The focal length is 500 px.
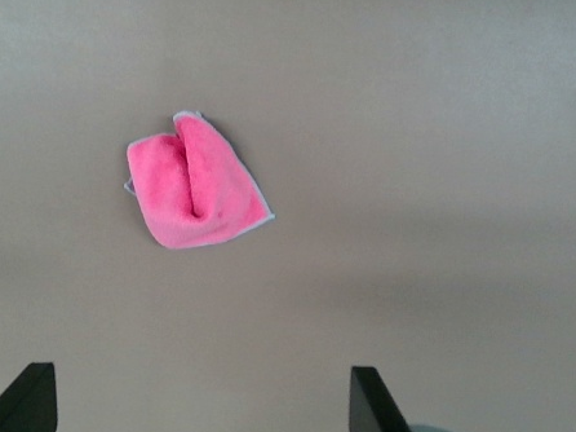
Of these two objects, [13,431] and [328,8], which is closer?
[13,431]

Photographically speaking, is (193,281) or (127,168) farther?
(193,281)

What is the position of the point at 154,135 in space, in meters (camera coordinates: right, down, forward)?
(-0.153, -0.092, 0.555)

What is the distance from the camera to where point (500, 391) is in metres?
0.68

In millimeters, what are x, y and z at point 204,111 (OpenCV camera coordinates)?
(-95, -118, 556)

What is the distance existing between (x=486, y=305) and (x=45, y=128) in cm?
57.0

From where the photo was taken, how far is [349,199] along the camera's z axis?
598 mm

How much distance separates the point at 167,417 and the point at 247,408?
0.10 meters

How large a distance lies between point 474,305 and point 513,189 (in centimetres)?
15.0

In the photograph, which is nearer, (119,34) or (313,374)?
(119,34)

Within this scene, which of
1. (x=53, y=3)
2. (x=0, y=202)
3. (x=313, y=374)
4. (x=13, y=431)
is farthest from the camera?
(x=313, y=374)

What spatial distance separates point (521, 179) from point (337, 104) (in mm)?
237

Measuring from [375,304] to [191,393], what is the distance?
0.844 ft

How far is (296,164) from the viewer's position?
58.2cm

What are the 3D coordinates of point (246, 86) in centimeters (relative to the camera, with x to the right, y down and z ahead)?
(-4.8, -14.6, 55.4)

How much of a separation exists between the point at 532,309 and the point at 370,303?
206 millimetres

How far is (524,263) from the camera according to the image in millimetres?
640

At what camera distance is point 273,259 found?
60.5 centimetres

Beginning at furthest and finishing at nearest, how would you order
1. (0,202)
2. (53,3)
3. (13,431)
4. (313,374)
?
1. (313,374)
2. (0,202)
3. (53,3)
4. (13,431)

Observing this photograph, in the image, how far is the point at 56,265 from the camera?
577 millimetres

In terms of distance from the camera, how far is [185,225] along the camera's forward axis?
1.708 feet

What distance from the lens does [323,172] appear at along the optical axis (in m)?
0.59

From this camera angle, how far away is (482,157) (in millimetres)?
602
